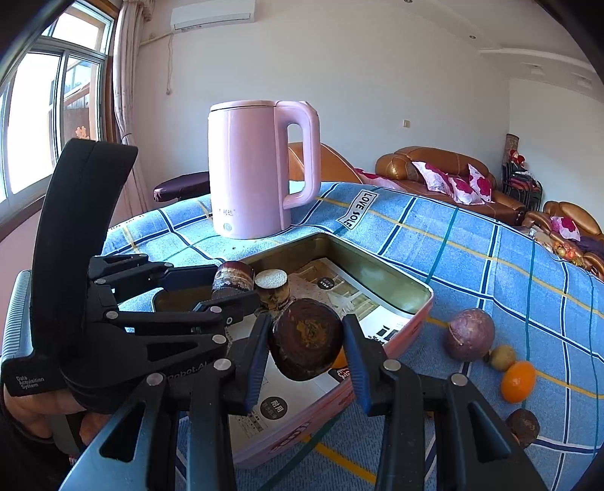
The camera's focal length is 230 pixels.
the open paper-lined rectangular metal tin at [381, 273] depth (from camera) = 221 mm
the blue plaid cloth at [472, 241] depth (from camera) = 283 mm
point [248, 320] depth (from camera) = 206 mm
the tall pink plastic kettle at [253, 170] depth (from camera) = 314 mm
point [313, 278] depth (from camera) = 262 mm
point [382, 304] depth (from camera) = 223 mm
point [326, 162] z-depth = 1099 mm
